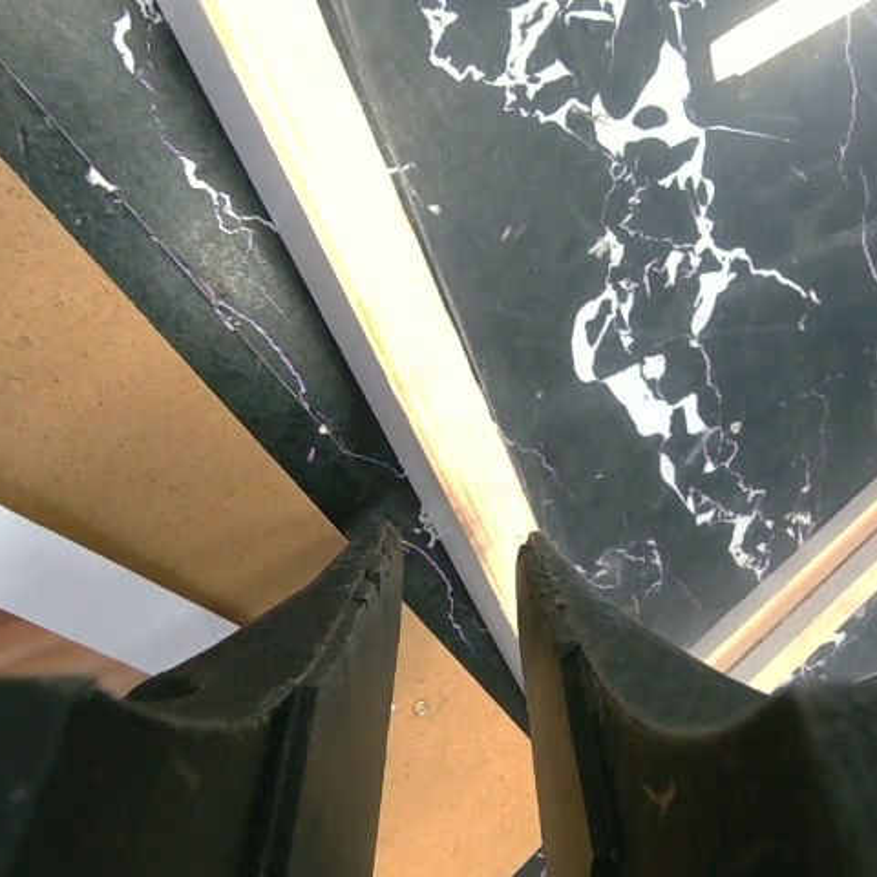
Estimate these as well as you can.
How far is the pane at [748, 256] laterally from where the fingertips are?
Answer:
right 2.9 in
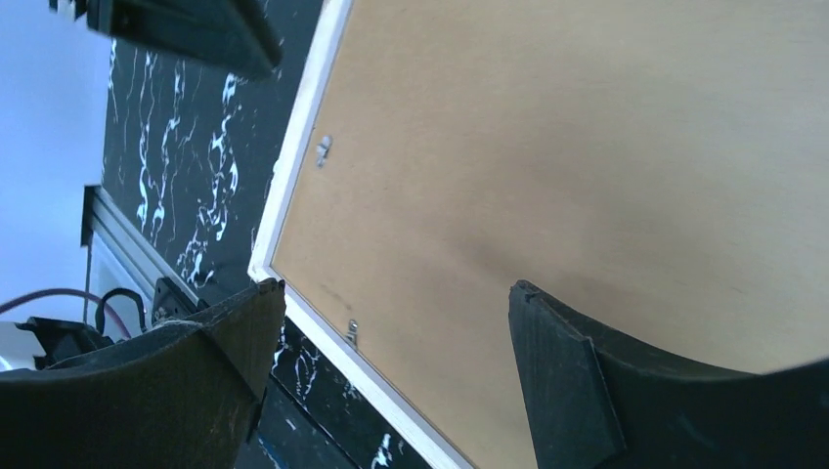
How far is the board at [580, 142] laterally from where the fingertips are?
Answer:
right 3.3 in
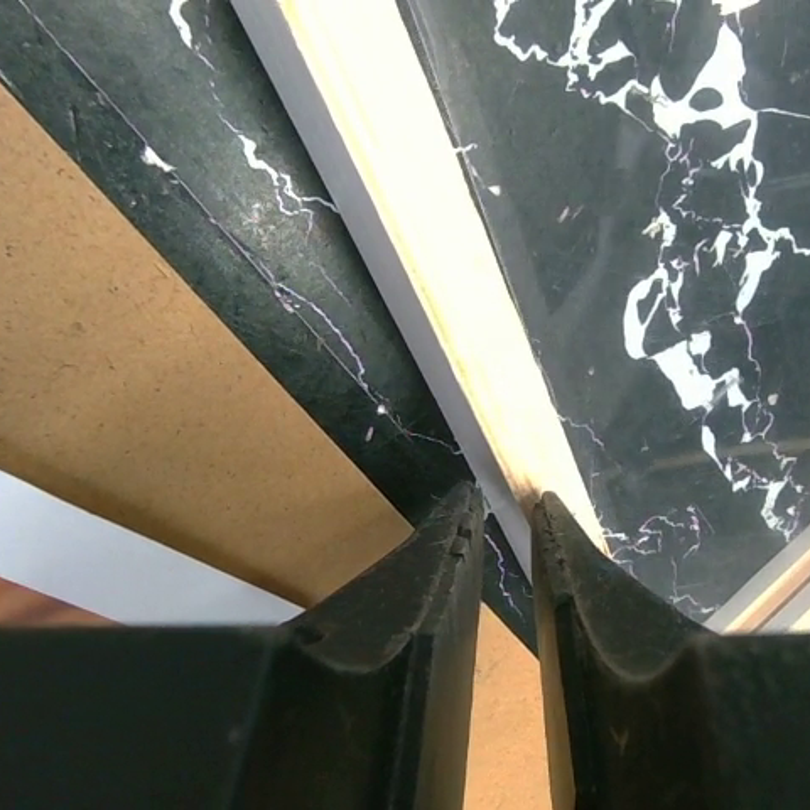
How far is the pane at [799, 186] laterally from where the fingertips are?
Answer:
right 3.0 in
